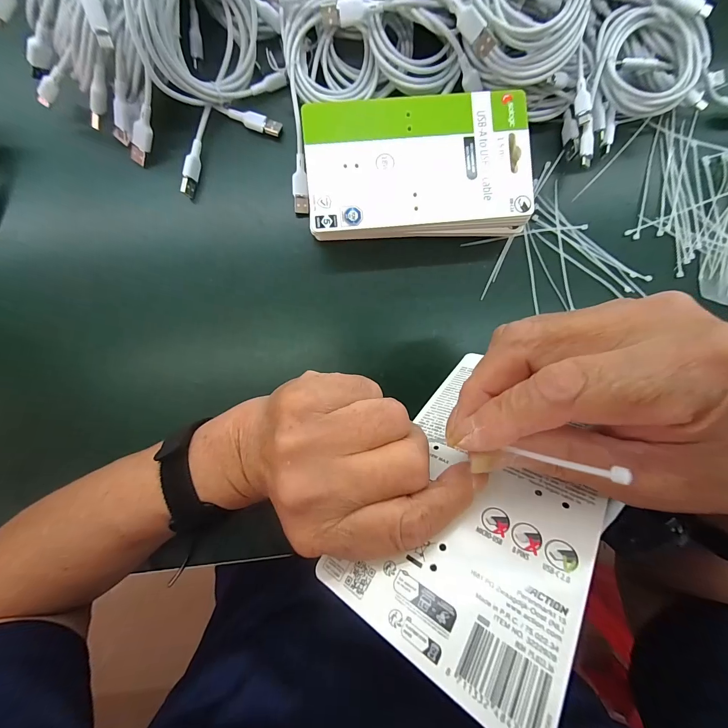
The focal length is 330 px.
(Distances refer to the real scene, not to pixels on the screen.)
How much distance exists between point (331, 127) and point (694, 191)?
13.08 inches

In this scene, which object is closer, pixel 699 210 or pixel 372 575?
pixel 372 575

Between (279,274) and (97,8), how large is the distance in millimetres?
192

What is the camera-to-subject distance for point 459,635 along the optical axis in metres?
0.12

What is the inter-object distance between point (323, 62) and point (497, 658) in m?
0.40

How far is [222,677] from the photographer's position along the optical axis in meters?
0.20

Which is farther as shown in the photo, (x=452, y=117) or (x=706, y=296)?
(x=706, y=296)

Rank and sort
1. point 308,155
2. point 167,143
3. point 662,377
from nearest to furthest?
1. point 662,377
2. point 308,155
3. point 167,143

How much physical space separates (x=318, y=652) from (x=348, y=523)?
12.9cm

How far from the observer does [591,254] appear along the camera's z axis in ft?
0.98

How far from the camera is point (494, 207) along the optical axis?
262 millimetres

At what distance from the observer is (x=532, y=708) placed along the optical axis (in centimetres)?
10.2

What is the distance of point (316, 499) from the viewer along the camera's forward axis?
137mm

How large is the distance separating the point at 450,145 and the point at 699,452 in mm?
254

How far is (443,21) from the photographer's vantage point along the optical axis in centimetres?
24.3

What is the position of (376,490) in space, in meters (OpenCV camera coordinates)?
(0.005, 0.053, 0.136)

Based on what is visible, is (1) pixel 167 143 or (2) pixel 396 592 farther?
(1) pixel 167 143

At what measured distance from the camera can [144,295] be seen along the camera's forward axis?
0.28 m

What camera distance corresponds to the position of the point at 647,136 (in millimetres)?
299

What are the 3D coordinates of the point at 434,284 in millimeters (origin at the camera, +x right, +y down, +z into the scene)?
(65, -73, 300)

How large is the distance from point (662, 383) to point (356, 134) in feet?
0.85

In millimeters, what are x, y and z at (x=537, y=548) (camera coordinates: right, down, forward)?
(71, 76, 134)

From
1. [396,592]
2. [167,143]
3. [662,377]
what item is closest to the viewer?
[662,377]
